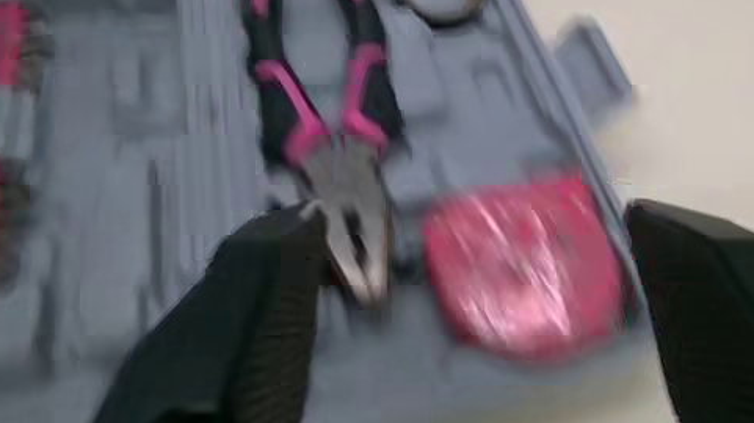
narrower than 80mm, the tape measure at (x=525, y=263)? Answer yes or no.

yes

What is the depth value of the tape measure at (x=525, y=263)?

185mm

